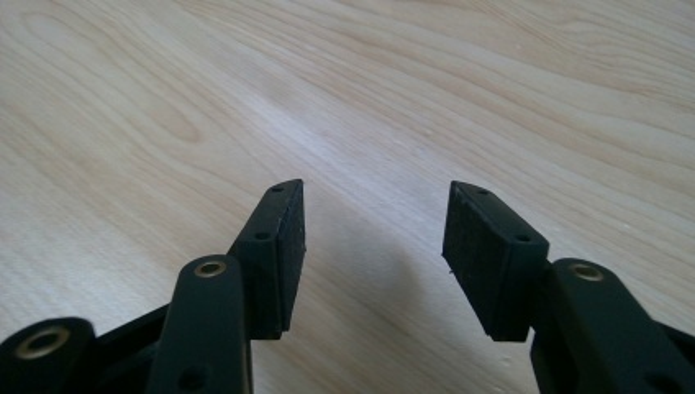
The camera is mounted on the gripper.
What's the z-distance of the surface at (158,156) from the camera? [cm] Roughly 13.5 centimetres
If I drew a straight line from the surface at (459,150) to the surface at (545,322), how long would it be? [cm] Roughly 8.8 centimetres
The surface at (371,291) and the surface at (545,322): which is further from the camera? The surface at (371,291)
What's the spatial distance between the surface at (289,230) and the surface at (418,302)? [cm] Roughly 6.1 centimetres
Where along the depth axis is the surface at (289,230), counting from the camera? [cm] Roughly 8.2 centimetres
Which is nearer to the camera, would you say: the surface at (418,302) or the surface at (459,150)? The surface at (418,302)
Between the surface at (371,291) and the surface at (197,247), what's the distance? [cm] Roughly 6.2 centimetres
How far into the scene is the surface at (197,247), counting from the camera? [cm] Roughly 12.3 centimetres
